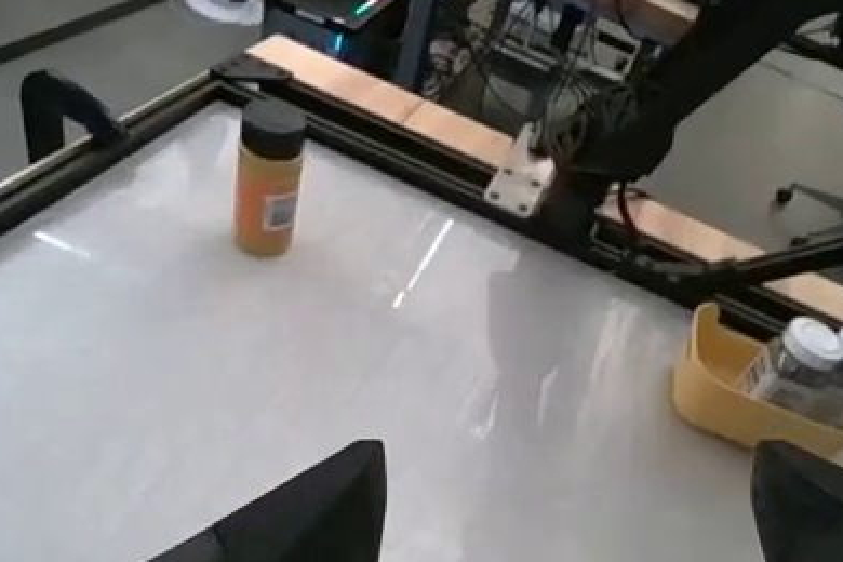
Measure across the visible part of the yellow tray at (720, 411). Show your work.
Actual size ≈ 14.9 cm
Edge pixels: (684, 350), (835, 454)
Size in pixels = √((835 − 684)² + (454 − 350)²) = 183 px
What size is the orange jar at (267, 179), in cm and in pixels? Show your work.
Actual size ≈ 11.7 cm
Edge pixels: (260, 253), (276, 101)
Size in pixels = √((276 − 260)² + (253 − 101)²) = 153 px
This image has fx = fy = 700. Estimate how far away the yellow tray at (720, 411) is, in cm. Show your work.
Distance = focal length × actual size / size in pixels = 700 × 14.9 / 183 = 57.0 cm
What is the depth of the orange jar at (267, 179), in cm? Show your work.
Distance = focal length × actual size / size in pixels = 700 × 11.7 / 153 = 53.5 cm
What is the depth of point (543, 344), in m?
0.595
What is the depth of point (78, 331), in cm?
45.8
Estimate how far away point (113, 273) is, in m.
0.501
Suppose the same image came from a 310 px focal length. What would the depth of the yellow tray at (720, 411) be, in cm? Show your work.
Distance = focal length × actual size / size in pixels = 310 × 14.9 / 183 = 25.2 cm
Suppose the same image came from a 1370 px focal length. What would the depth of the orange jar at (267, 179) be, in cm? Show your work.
Distance = focal length × actual size / size in pixels = 1370 × 11.7 / 153 = 104.8 cm
